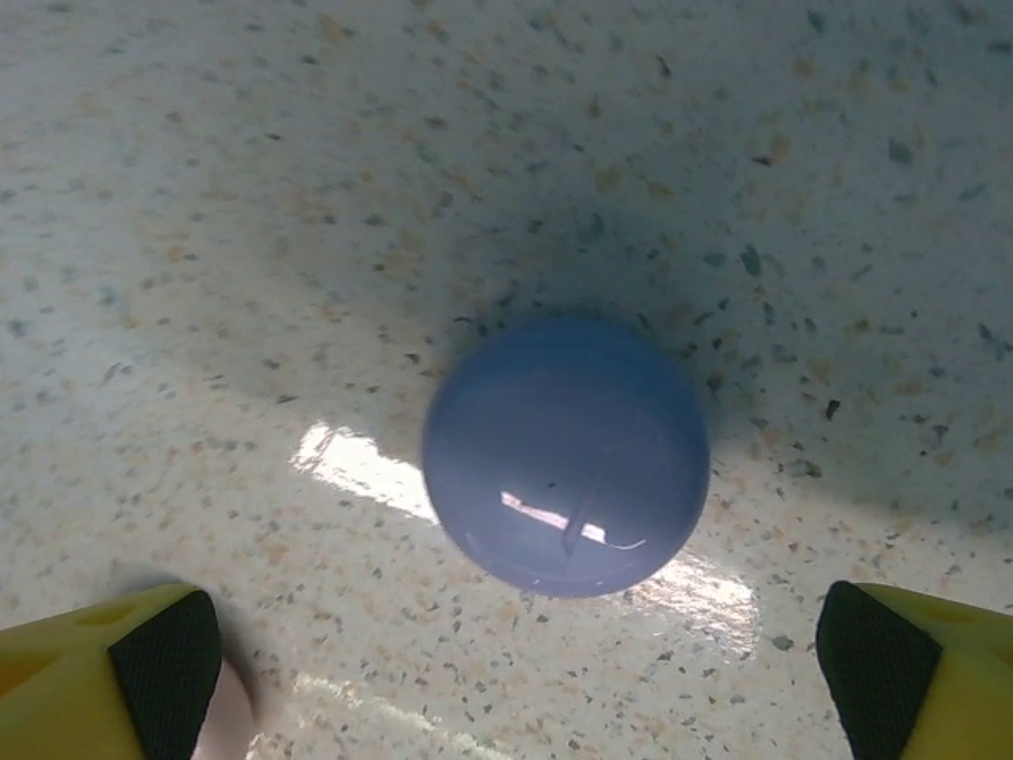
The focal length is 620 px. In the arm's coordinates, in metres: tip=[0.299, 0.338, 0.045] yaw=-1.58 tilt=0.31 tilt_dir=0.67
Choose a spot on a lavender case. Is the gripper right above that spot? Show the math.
Lavender case: at (565, 456)
Going straight down, the gripper lands at: (532, 571)
Error right in the image ~ 0.006 m
Error up in the image ~ 0.022 m
Image right, in the arm's axes = (cos(yaw), sin(yaw)) = (cos(-1.58), sin(-1.58)) = (-0.009, -1.000)
Image up, in the arm's axes = (-sin(yaw), cos(yaw)) = (1.000, -0.009)
Move = error right * image right + error up * image up = 0.006 * (-0.009, -1.000) + 0.022 * (1.000, -0.009) = (0.022, -0.006) m
New position = tip + move = (0.299, 0.338) + (0.022, -0.006) = (0.321, 0.332) m
Length of the move = sqrt(0.022**2 + (-0.006)**2) = 0.023 m
Lined up (within 0.02 m)? 0.023 >= 0.02, so no
